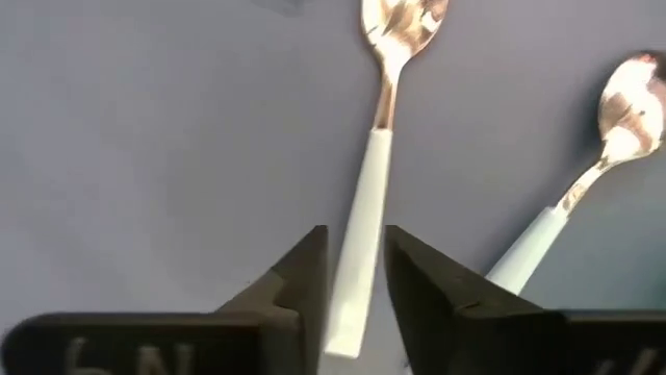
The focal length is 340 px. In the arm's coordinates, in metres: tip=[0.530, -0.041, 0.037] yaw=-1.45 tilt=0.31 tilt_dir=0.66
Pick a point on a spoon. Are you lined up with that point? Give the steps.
Spoon: at (366, 193)
Where the gripper would land: (367, 227)
Error right in the image: about 0.000 m
Error up in the image: about 0.013 m
Image right, in the arm's axes = (cos(yaw), sin(yaw)) = (cos(-1.45), sin(-1.45)) = (0.121, -0.993)
Image up, in the arm's axes = (-sin(yaw), cos(yaw)) = (0.993, 0.121)
Move = error right * image right + error up * image up = 0.000 * (0.121, -0.993) + 0.013 * (0.993, 0.121) = (0.013, 0.002) m
Target = tip + move = (0.530, -0.041) + (0.013, 0.002) = (0.543, -0.039) m
Length of the move = sqrt(0.013^2 + 0.002^2) = 0.013 m
Lined up (within 0.02 m)? 0.013 < 0.02, so yes
